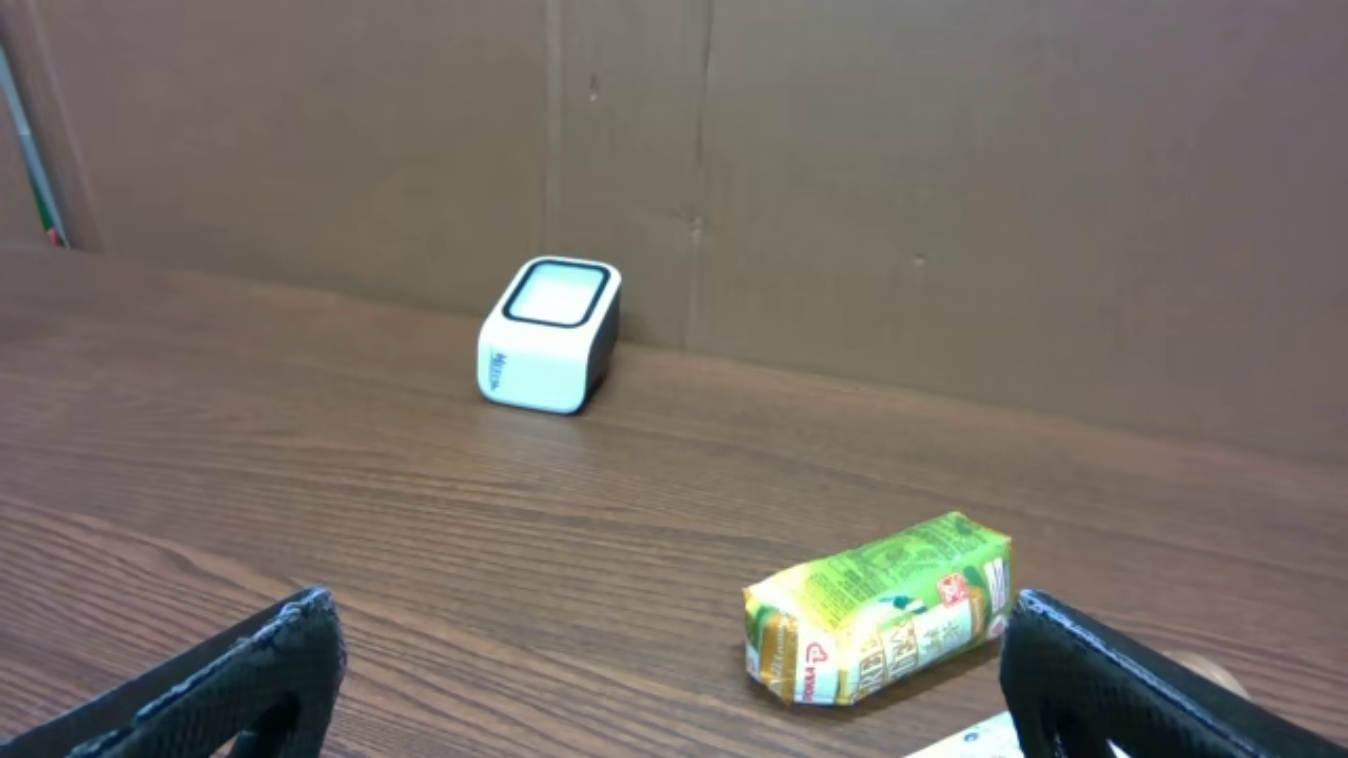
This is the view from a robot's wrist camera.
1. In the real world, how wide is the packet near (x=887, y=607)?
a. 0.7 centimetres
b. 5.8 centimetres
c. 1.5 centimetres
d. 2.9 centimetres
b
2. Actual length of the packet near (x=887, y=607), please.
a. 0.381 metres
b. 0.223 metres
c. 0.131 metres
c
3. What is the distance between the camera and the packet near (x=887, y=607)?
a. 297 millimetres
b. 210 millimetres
a
